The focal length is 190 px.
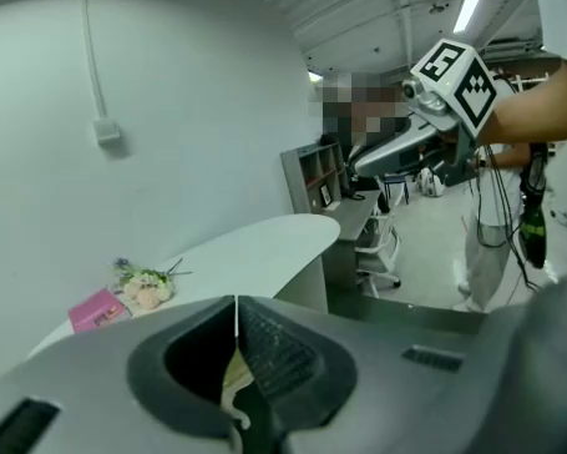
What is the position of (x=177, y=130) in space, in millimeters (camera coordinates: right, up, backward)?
(-455, 429, -673)

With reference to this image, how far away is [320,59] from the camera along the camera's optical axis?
2.69m

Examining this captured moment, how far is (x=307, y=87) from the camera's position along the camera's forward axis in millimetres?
1596

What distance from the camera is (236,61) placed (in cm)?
90.6

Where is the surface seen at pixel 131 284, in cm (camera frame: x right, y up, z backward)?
(-41.3, -17.9, -41.3)

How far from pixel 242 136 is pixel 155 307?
94.5 centimetres

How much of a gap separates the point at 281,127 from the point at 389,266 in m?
1.23

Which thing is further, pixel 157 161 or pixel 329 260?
pixel 329 260

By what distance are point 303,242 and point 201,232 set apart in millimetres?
479

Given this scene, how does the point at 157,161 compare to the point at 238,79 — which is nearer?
the point at 157,161

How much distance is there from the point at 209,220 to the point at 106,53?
90.8 centimetres

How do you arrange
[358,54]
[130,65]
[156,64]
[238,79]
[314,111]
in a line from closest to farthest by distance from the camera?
[130,65] → [156,64] → [238,79] → [314,111] → [358,54]

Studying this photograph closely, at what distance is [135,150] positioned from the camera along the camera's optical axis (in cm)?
54.0

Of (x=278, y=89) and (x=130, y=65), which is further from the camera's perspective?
(x=278, y=89)

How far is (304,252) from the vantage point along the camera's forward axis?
1.838 feet

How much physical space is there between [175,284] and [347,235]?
1042 millimetres

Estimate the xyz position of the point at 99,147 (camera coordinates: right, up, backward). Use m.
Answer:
(-0.643, 0.274, -0.427)

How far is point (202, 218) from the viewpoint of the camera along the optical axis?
810 millimetres

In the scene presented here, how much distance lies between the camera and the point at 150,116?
56.5cm

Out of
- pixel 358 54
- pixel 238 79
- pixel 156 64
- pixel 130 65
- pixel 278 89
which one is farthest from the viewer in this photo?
pixel 358 54

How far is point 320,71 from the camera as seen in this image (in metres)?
3.18

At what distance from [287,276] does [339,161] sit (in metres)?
1.65

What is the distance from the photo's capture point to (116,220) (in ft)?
1.68
